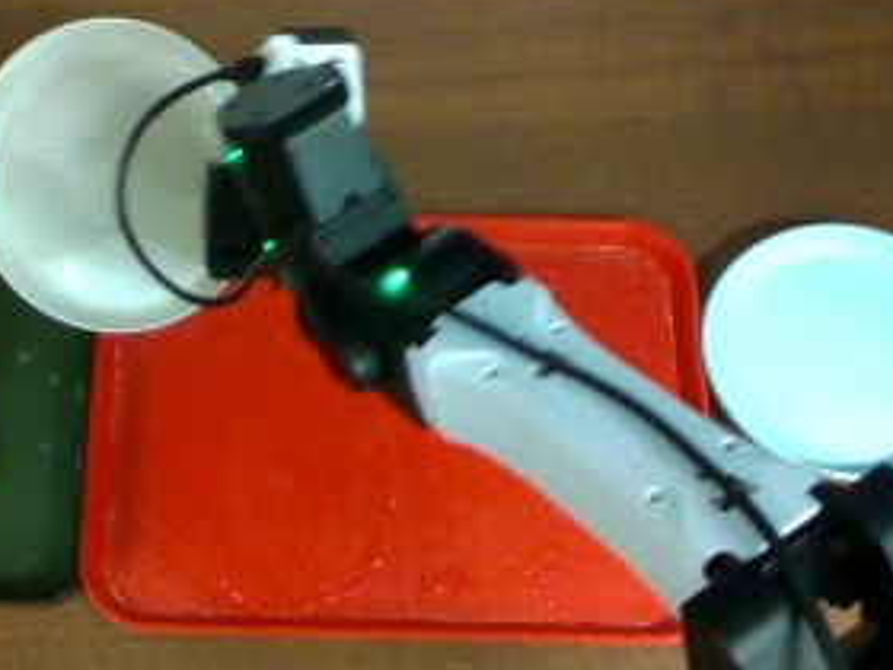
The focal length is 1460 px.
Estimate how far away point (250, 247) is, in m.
0.786
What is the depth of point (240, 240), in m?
0.783
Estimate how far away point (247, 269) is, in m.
0.791
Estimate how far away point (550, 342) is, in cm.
58.0
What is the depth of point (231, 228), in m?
0.778
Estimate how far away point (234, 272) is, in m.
0.790
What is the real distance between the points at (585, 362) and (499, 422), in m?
0.043
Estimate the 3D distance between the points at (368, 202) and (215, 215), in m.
0.136
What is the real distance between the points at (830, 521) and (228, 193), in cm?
38.0
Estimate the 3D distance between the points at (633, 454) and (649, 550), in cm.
3.5
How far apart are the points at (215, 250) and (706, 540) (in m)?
0.364
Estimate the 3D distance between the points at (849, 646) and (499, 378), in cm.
16.1
